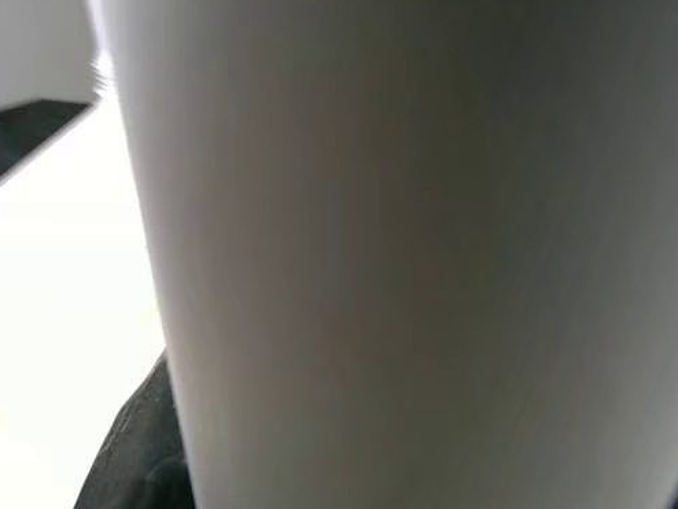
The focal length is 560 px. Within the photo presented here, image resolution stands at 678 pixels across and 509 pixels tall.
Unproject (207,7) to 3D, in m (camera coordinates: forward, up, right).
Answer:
(0.043, 0.020, -0.010)

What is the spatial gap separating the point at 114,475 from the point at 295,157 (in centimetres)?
4.3

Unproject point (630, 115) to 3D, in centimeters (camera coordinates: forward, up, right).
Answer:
(4.3, 1.1, 2.2)

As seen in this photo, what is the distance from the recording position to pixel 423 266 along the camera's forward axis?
0.05 metres

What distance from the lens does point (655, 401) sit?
2.30 inches

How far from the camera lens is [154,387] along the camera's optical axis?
0.07 metres

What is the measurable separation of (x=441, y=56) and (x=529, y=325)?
2.5 cm

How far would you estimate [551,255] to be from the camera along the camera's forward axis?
4.7 centimetres

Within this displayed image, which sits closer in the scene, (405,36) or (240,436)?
(405,36)

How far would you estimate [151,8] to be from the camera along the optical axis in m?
0.04

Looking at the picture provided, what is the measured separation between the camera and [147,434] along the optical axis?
6.5cm

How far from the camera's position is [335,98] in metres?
0.04

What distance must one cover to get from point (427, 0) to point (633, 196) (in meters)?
0.02

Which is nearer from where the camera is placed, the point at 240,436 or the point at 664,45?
the point at 664,45

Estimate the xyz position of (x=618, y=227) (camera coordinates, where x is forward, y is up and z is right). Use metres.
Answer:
(0.047, 0.002, 0.023)

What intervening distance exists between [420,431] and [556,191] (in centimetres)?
2.6

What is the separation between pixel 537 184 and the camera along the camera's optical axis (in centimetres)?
4.4

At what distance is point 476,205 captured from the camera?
0.146 ft

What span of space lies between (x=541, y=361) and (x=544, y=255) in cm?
1.1
